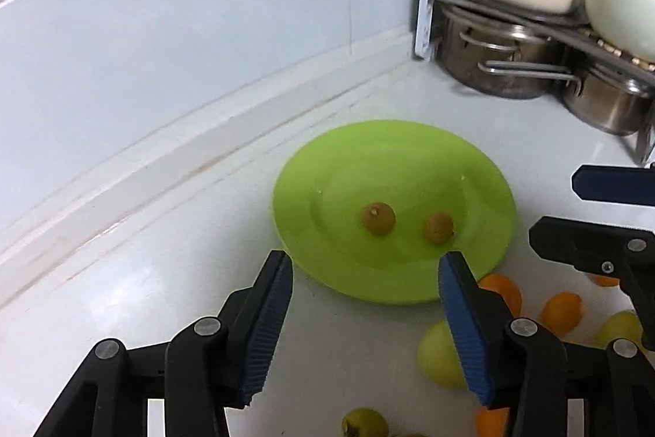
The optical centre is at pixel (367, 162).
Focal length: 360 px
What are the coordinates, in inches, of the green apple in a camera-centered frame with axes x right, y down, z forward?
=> (1.7, 4.4, 7.6)
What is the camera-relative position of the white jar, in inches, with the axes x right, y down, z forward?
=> (12.3, -6.7, 11.6)
